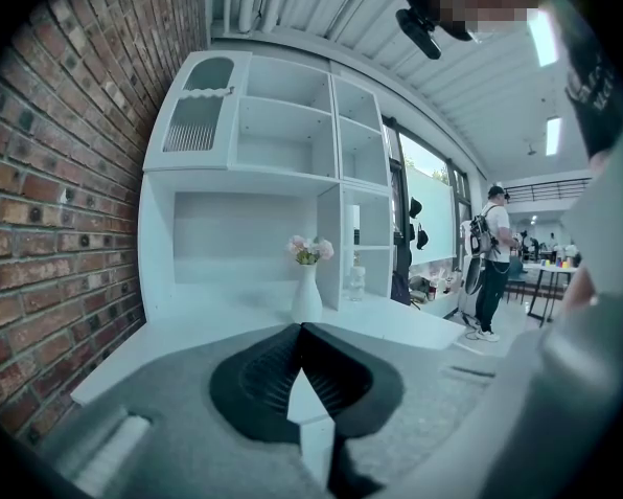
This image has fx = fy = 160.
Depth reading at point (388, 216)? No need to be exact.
I'd estimate 69cm.
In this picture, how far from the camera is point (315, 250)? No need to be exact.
It's 47cm away.
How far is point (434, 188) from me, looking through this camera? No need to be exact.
About 199cm from the camera.
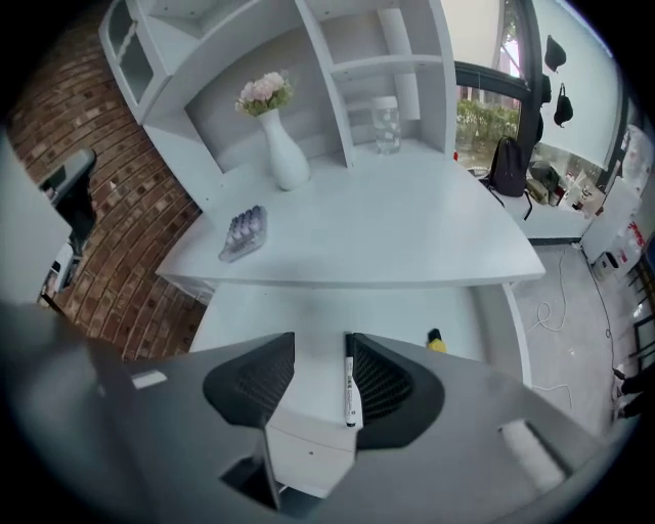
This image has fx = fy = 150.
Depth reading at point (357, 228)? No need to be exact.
I'd estimate 23cm.
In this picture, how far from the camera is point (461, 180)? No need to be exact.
It's 23cm away.
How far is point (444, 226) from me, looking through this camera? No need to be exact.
About 18cm from the camera.
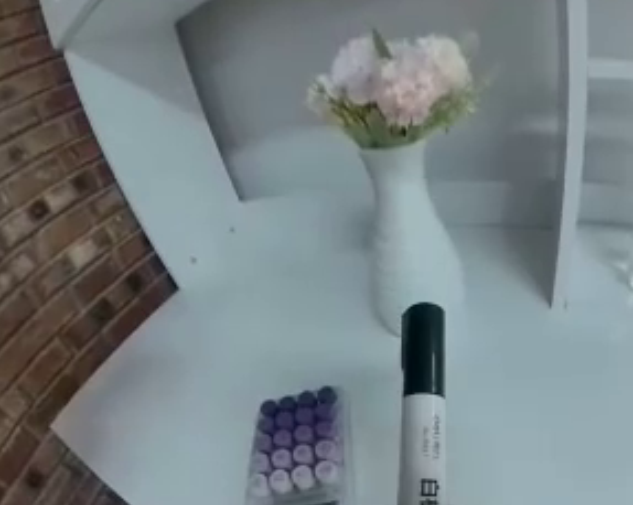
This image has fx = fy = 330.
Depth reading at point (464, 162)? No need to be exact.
I'd estimate 59cm.
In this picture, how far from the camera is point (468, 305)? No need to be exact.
It's 37cm away.
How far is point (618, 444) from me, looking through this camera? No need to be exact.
About 15cm from the camera.
